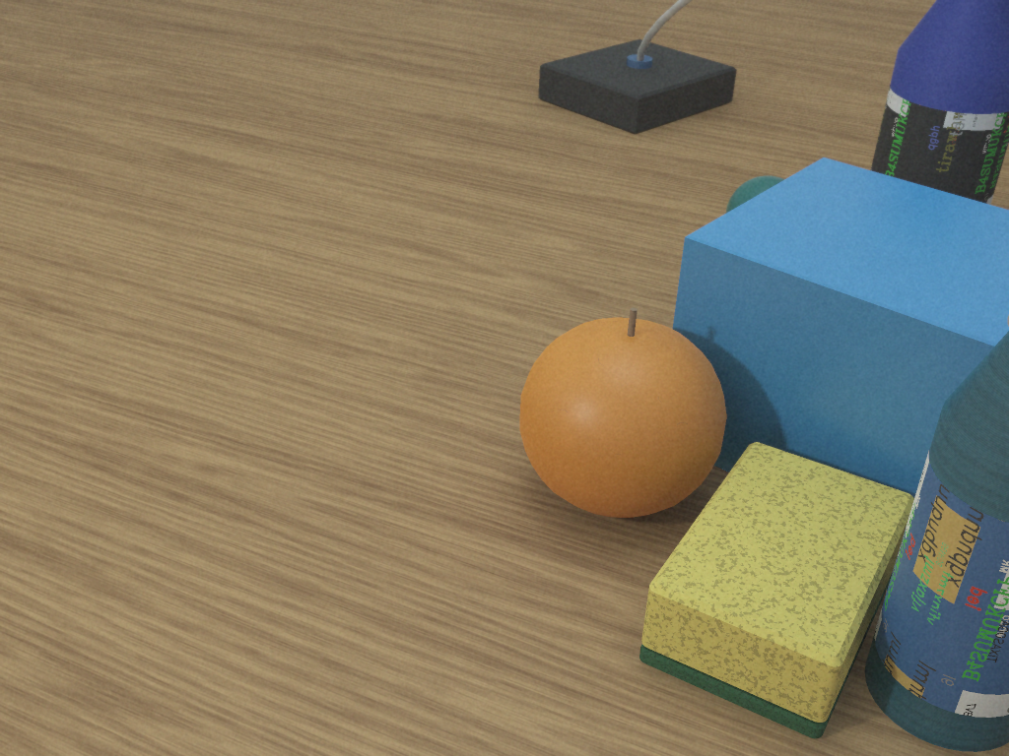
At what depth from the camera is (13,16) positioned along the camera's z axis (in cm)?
94.8

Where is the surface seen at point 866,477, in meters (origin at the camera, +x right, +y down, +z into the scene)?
(0.129, 0.036, 0.391)

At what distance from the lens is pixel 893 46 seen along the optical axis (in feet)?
3.16

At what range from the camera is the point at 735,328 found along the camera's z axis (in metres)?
0.40

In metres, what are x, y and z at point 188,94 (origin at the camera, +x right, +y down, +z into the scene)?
(-0.227, -0.203, 0.790)

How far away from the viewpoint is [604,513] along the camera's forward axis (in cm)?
38.8

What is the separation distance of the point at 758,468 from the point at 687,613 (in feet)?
0.24

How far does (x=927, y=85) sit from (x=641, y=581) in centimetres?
27.9

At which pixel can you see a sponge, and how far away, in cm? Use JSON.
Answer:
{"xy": [776, 586], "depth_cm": 33.1}

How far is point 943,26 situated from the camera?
0.50m

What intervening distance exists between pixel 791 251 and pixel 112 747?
10.74 inches

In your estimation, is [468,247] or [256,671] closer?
[256,671]

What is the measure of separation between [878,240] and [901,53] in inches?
6.29

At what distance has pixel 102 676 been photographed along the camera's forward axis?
1.099ft

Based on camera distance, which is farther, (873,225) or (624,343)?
(873,225)

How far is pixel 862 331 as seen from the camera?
36.9cm

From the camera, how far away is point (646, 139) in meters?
0.75

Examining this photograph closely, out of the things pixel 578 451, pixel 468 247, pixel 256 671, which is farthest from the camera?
pixel 468 247
